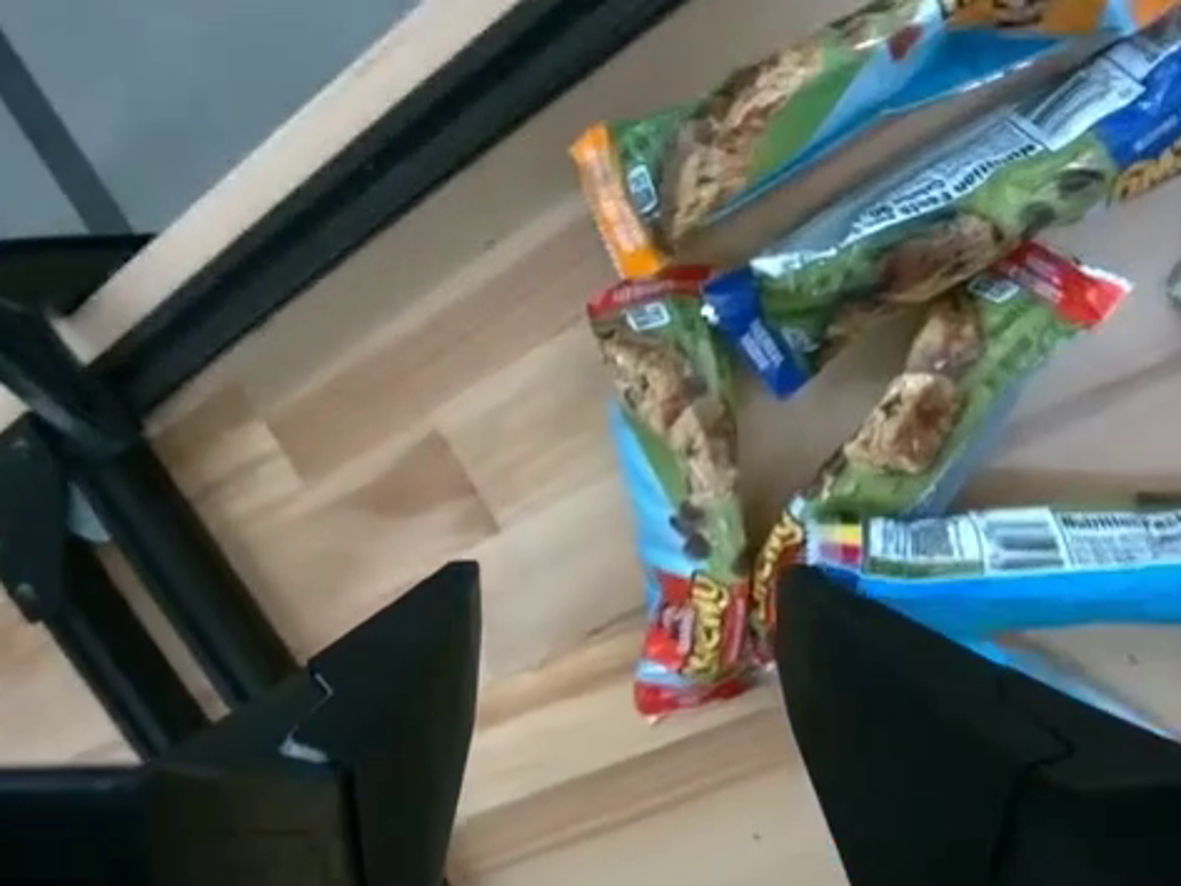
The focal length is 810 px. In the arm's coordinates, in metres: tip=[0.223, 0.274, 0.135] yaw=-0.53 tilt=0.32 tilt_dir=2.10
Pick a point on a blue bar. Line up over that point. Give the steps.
Blue bar: at (1097, 540)
Going straight down, the gripper lands at: (708, 455)
Offset right in the image ≈ 0.089 m
Offset up in the image ≈ -0.016 m
Image right, in the arm's axes = (cos(yaw), sin(yaw)) = (cos(-0.53), sin(-0.53)) = (0.863, -0.506)
Image up, in the arm's axes = (-sin(yaw), cos(yaw)) = (0.506, 0.863)
Move = offset right × image right + offset up × image up = 0.089 × (0.863, -0.506) + (-0.016) × (0.506, 0.863) = (0.069, -0.059) m
Goal = tip + move = (0.223, 0.274) + (0.069, -0.059) = (0.292, 0.215) m
Length of the move = √(0.069² + (-0.059)²) = 0.091 m
Already lined up (within 0.02 m)? 0.091 ≥ 0.02, so no
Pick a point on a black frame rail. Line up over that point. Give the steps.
Black frame rail: at (123, 428)
Going straight down, the gripper lands at: (708, 455)
Offset right in the image ≈ -0.193 m
Offset up in the image ≈ -0.002 m
Image right, in the arm's axes = (cos(yaw), sin(yaw)) = (cos(-0.53), sin(-0.53)) = (0.863, -0.506)
Image up, in the arm's axes = (-sin(yaw), cos(yaw)) = (0.506, 0.863)
Move = offset right × image right + offset up × image up = -0.193 × (0.863, -0.506) + (-0.002) × (0.506, 0.863) = (-0.168, 0.096) m
Goal = tip + move = (0.223, 0.274) + (-0.168, 0.096) = (0.055, 0.370) m
Length of the move = √((-0.168)² + 0.096²) = 0.193 m
Already lined up (within 0.02 m)? 0.193 ≥ 0.02, so no
